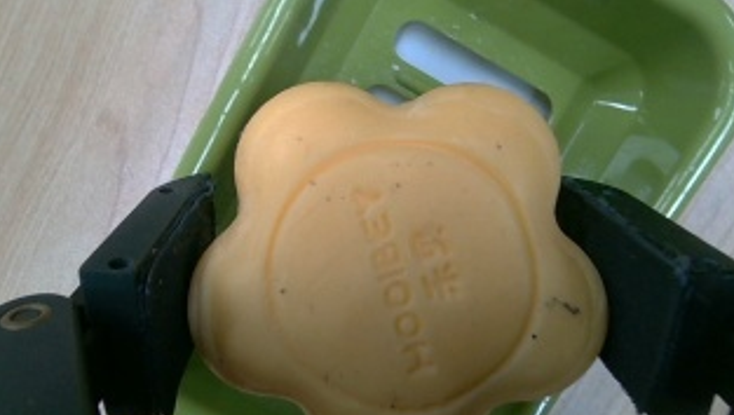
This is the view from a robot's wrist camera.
Query: Is the single green soap dish at [655, 62] more remote from the camera than pixel [99, 205]? Reply YES or NO.
Result: NO
Query: i need the depth for pixel [688, 134]
Give it in centimeters. Roughly is fine. Leave out the unit.
Result: 11
Query: Is pixel [505, 305] in excess of 4cm from the lens? Reply YES or NO.
Result: YES
